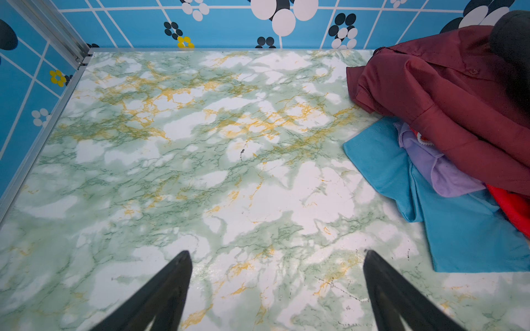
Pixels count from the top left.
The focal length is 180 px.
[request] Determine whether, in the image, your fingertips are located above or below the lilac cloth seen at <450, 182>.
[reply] Below.
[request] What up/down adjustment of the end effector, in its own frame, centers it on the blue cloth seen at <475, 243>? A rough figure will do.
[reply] Down 6 inches.
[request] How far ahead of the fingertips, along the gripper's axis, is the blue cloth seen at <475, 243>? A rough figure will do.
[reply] 5 inches.
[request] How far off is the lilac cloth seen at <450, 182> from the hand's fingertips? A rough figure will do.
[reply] 13 inches.
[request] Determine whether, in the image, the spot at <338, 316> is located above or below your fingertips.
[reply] Below.
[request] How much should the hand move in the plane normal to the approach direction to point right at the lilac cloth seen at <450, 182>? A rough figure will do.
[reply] Right 10 inches, then down 3 inches.
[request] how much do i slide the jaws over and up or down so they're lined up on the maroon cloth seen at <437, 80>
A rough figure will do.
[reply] Right 9 inches, then up 2 inches.
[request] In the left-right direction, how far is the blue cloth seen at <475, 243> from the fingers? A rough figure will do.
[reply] Right 12 inches.
